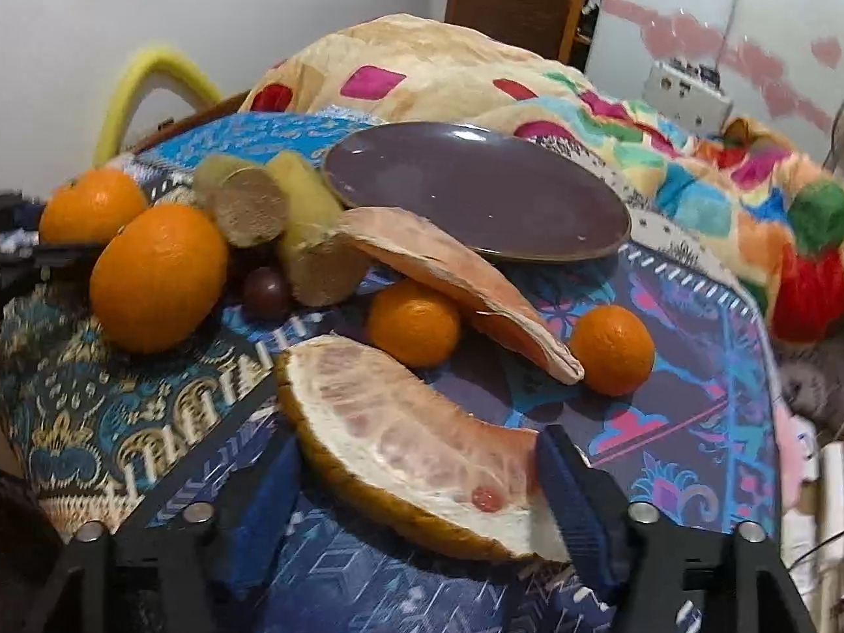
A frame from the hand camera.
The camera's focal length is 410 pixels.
### Would sliding the yellow foam tube leftward in the image start closing the horizontal gap to the curved fruit wedge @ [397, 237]?
Options: yes | no
no

### Pushing the yellow foam tube leftward: does that bring it nearer the image centre?
Options: yes | no
no

### Trimming the picture strip by strip from its bottom, does the curved fruit wedge survive longer than the yellow foam tube?
Options: yes | no
no

